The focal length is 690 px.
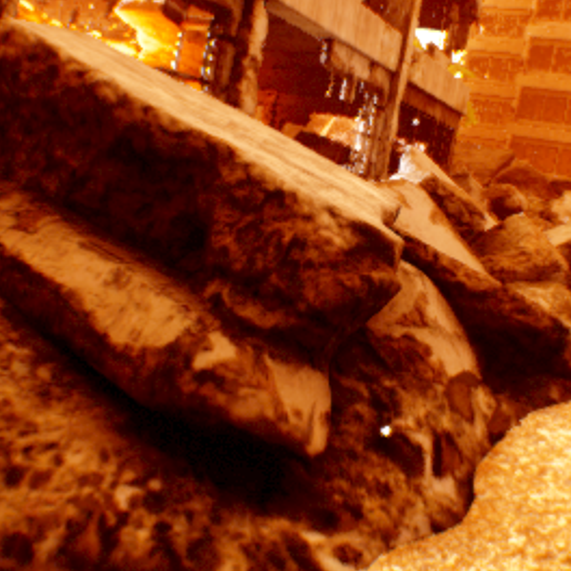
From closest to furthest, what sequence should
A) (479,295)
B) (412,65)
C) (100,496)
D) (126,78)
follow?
(100,496), (126,78), (479,295), (412,65)

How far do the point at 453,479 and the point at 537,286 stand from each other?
4.87 meters

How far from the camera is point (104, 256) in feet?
11.8

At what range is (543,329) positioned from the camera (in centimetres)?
472

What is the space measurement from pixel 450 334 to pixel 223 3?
16.2 ft

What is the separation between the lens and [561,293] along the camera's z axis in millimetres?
7736

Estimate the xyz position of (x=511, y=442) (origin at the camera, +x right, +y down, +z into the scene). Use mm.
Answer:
(1421, 960, 4284)

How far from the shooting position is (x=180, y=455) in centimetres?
329

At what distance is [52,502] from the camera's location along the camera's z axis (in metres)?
2.93

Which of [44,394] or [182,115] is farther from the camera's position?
[182,115]

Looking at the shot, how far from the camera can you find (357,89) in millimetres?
16612

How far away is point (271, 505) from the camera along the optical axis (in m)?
3.23

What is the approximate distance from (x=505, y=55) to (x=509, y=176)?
28.3 metres

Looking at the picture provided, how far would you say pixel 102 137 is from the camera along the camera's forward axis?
12.8 feet

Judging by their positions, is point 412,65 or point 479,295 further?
point 412,65

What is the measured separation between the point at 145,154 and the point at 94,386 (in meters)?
1.25

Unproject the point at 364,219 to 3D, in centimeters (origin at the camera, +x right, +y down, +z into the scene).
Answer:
(41, -34, 345)

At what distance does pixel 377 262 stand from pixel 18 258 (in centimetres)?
184

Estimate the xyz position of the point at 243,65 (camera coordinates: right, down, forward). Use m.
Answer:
(-0.46, -2.56, 7.89)

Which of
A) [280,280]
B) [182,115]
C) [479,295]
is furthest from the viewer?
[479,295]

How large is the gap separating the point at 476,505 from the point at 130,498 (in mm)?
1774

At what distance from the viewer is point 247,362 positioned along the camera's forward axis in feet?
10.2

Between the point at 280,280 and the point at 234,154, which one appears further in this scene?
the point at 234,154
